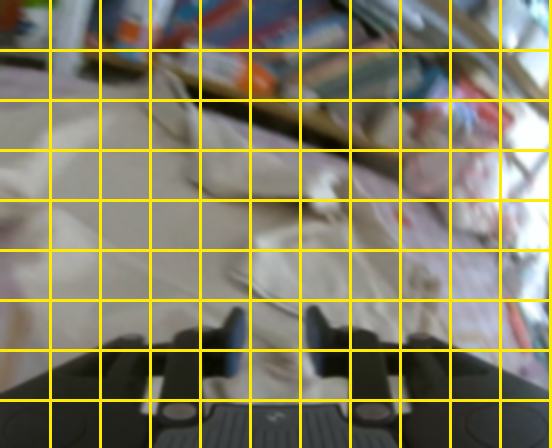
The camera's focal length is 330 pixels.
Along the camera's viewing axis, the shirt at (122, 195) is 28 cm out.
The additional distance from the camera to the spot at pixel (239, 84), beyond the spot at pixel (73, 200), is 22 cm.
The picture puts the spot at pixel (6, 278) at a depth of 17 cm.
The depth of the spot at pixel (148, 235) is 26 cm.
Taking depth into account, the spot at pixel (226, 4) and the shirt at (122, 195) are 35 cm apart.
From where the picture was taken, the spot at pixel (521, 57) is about 40 cm away.
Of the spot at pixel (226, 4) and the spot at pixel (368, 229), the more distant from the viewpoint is the spot at pixel (226, 4).
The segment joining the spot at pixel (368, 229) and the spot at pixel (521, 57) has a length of 44 cm.
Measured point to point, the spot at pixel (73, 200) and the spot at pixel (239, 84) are 31 cm apart.
